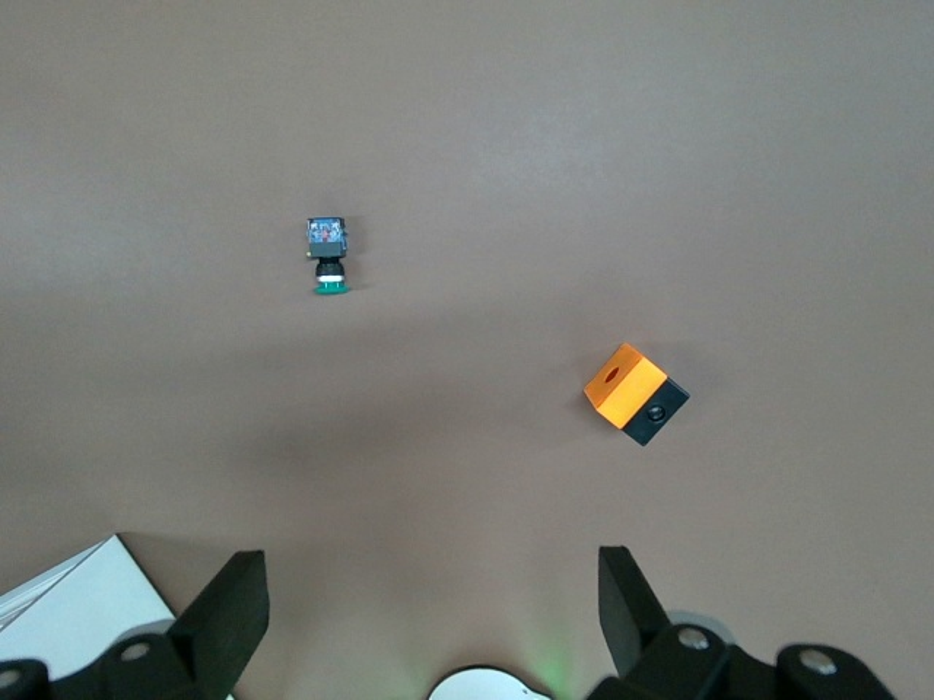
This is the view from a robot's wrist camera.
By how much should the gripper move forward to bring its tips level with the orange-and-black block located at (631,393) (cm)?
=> Still 39.4 centimetres.
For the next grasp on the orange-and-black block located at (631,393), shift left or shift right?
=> The answer is right.
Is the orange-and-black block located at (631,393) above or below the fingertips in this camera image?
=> In the camera image, the orange-and-black block located at (631,393) is above the fingertips.
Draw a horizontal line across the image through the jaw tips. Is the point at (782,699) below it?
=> Yes.
